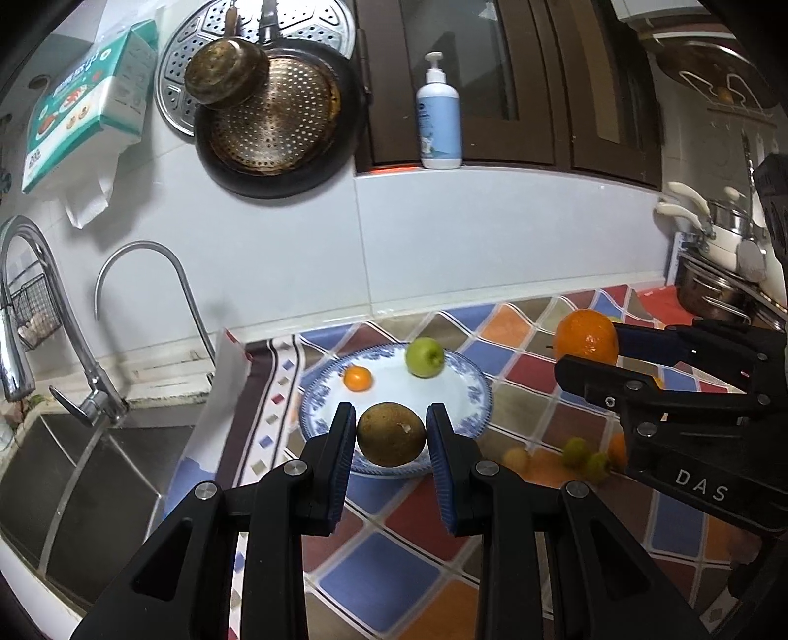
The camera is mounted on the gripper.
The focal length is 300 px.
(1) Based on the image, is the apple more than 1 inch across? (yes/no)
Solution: yes
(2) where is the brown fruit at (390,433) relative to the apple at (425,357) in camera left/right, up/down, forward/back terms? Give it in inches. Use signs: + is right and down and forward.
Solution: -1.6, 0.3, -9.9
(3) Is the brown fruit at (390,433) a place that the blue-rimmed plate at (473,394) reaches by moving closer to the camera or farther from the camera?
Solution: closer
